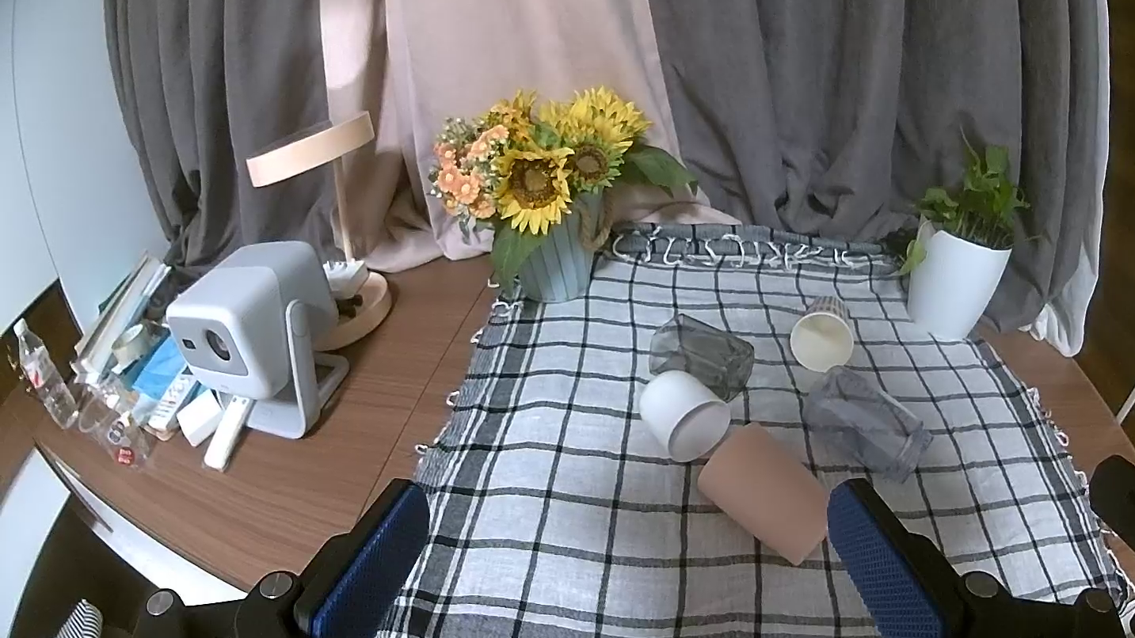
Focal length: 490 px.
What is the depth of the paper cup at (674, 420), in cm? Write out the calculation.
Real size ≈ 6.1 cm
Opposite edges: (656, 439), (707, 388)
Size in the image = √((707 − 656)² + (439 − 388)²) = 72 px
Distance from the camera = focal length × real size / size in the image = 490 × 6.1 / 72 = 41.5 cm
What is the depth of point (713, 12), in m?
0.50
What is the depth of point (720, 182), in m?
0.73
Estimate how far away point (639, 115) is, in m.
0.55
